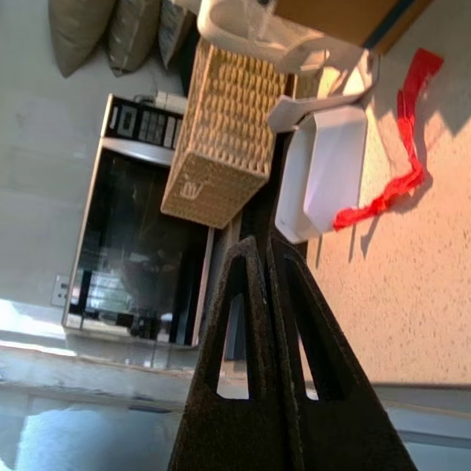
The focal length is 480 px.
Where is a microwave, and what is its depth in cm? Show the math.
Position in the image: (142, 258)
Edges: (129, 338), (170, 111)
Size in the image = √((170 − 129)² + (338 − 111)²) = 231 px
Actual size ≈ 50.4 cm
Depth = focal length × actual size ÷ size in the image = 480 × 50.4 ÷ 231 = 104.7 cm
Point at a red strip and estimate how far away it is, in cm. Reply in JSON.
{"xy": [426, 62], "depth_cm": 46.1}
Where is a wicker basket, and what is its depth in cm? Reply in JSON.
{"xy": [224, 143], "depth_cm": 75.9}
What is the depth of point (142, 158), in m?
1.017
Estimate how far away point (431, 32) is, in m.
0.474
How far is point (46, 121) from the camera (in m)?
1.377
